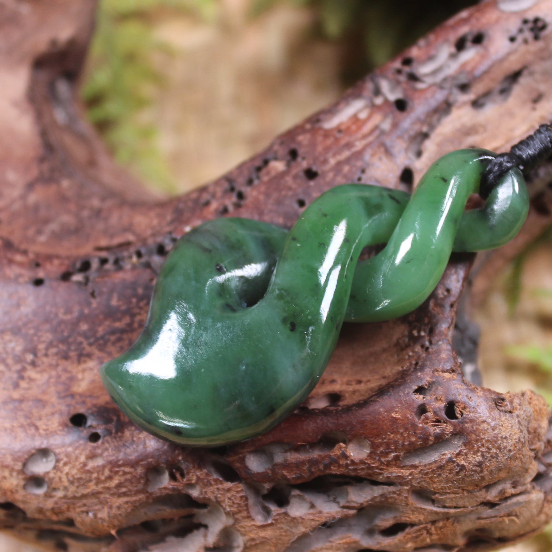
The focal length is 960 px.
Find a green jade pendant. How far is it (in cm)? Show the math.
Location: (294, 299)
Edges: (118, 403), (514, 169)
Size in the image = sqrt((514 - 118)^2 + (403 - 169)^2) = 460 px
Real size ≈ 5.0 cm
Depth = focal length * real size / size in the image = 960 * 5.0 / 460 = 10.4 cm
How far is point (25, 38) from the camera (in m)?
0.14
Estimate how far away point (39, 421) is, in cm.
11.0
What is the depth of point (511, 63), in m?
0.12
